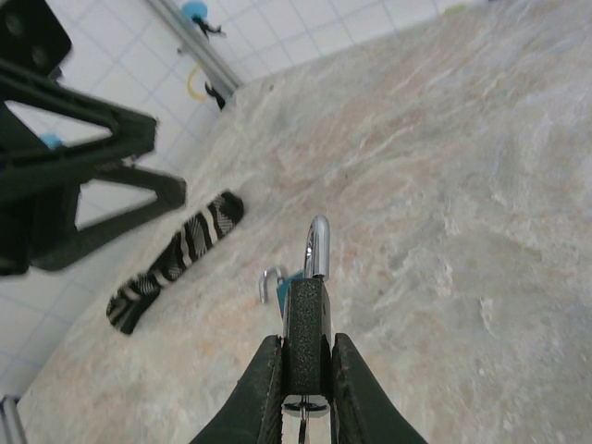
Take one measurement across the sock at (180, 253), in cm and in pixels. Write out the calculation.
Physical span: about 24.7 cm
Endpoints: (112, 324), (236, 196)
Apparent span = sqrt((236 - 112)^2 + (324 - 196)^2) = 178 px
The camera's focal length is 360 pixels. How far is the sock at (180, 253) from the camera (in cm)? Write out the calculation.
Distance = focal length * physical span / apparent span = 360 * 24.7 / 178 = 50.0 cm
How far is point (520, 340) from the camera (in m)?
0.214
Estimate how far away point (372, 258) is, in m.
0.314
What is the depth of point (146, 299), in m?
0.494
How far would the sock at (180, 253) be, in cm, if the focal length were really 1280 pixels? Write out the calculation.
Distance = focal length * physical span / apparent span = 1280 * 24.7 / 178 = 177.6 cm
